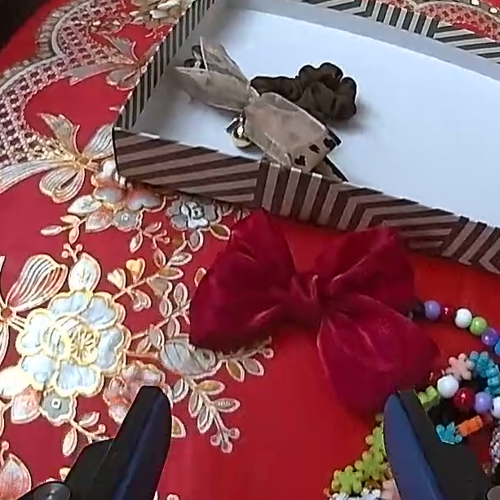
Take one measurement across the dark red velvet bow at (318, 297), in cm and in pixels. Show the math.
Actual size ≈ 10.4 cm
Edge pixels: (219, 256), (434, 345)
Size in the image = √((434 − 219)² + (345 − 256)²) = 233 px
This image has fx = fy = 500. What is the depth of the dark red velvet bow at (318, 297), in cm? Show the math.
Distance = focal length × actual size / size in the image = 500 × 10.4 / 233 = 22.3 cm
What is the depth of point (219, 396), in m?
0.211
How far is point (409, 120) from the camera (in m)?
0.331
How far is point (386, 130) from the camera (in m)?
0.320
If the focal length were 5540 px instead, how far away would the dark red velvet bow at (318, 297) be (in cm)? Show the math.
Distance = focal length × actual size / size in the image = 5540 × 10.4 / 233 = 247.3 cm
